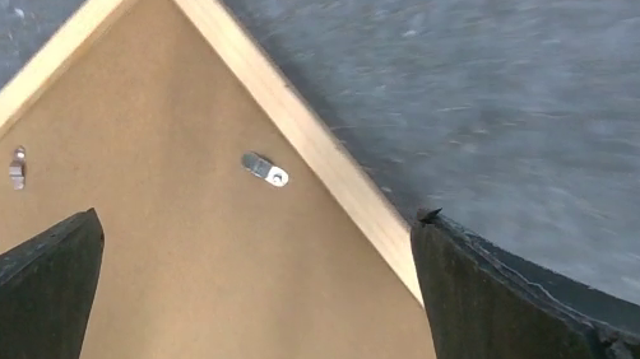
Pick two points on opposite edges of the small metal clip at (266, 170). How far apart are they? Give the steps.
Actual size: about 2.4 cm
Edge pixels: (242, 157), (287, 181)
Apparent size = sqrt((287 - 242)^2 + (181 - 157)^2) = 51 px
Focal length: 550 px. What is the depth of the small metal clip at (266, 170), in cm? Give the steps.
Distance from the camera = focal length * actual size / apparent size = 550 * 2.4 / 51 = 25.9 cm
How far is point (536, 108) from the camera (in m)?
0.230
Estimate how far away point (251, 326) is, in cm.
26.4
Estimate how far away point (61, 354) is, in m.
0.119
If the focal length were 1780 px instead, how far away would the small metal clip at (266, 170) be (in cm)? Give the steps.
Distance from the camera = focal length * actual size / apparent size = 1780 * 2.4 / 51 = 83.8 cm
